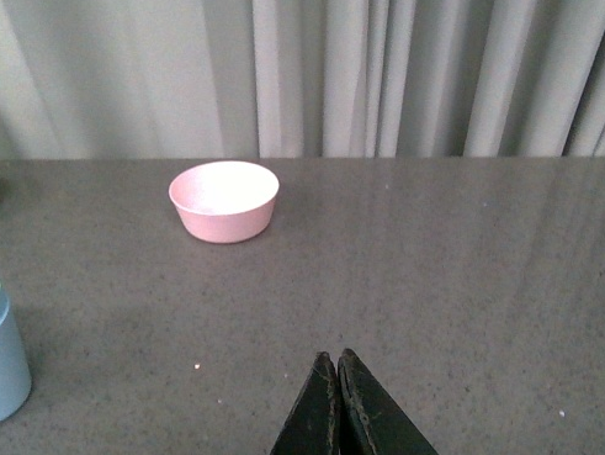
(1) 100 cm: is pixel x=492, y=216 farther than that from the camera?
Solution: no
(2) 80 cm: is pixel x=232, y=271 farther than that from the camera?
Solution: no
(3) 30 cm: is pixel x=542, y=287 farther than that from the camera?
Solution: yes
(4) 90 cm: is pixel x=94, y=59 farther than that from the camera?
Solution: no
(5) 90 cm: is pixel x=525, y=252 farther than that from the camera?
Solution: no
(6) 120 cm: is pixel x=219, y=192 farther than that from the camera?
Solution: no
